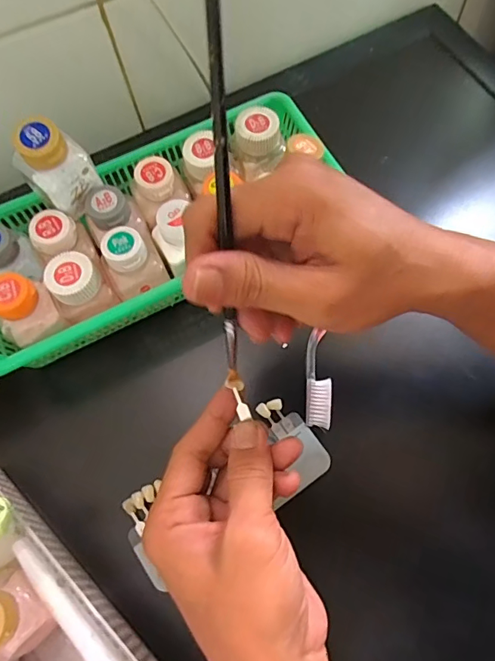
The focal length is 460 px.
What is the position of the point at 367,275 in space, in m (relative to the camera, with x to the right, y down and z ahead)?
(0.054, -0.024, 0.207)

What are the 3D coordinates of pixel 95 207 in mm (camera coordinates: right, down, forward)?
(-111, -90, 349)

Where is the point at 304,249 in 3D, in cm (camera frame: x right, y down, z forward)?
(2.6, -3.7, 21.5)

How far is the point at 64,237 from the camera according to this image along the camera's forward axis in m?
0.34

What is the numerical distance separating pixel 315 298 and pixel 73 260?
0.20 m

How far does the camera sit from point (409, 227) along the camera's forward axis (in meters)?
0.22

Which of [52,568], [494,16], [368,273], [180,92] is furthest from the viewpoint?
[494,16]

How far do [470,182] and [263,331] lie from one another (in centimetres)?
52.9

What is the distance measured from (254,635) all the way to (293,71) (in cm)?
48.2

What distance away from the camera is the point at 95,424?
405mm

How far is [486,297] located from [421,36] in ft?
1.29

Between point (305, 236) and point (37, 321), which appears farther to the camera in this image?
point (37, 321)

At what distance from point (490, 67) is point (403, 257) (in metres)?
0.39

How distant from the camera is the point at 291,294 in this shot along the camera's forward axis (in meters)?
0.21

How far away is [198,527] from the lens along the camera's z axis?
0.783ft

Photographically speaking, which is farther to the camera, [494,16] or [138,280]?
[494,16]

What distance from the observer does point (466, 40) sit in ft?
1.58

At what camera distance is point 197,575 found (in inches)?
8.61

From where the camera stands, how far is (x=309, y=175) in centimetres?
20.2

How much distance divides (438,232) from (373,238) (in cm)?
4.9

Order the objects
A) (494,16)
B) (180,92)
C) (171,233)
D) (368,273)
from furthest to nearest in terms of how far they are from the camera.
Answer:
1. (494,16)
2. (180,92)
3. (171,233)
4. (368,273)

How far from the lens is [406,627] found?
310 millimetres

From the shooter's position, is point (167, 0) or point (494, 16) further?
point (494, 16)
